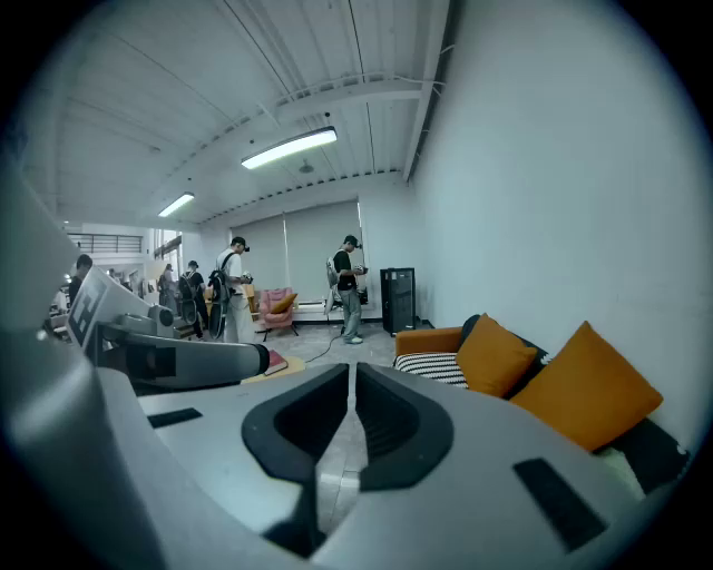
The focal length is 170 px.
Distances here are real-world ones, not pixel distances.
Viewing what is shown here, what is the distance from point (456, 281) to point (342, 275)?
1.477 meters

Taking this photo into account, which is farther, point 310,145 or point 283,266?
point 283,266

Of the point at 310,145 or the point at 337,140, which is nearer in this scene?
the point at 310,145

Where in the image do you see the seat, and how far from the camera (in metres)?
[435, 369], 1.005 metres

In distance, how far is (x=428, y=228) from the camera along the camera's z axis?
2396mm

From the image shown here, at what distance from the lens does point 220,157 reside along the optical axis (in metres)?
1.652

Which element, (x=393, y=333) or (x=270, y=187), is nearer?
(x=393, y=333)

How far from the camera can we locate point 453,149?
1.173 m

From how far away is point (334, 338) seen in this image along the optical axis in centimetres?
265.4

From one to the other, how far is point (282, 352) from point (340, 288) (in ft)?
4.245

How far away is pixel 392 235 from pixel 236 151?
2.871 metres

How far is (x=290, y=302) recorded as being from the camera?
2891 millimetres

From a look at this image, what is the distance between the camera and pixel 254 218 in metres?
3.477

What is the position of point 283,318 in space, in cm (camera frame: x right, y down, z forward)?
(-131.2, 65.7, 283.3)

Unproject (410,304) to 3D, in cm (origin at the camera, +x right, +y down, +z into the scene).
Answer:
(77.8, 32.1, 235.5)

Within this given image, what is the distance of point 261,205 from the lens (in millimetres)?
3403

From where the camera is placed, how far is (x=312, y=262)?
3.539 meters

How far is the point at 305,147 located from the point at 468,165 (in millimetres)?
1661
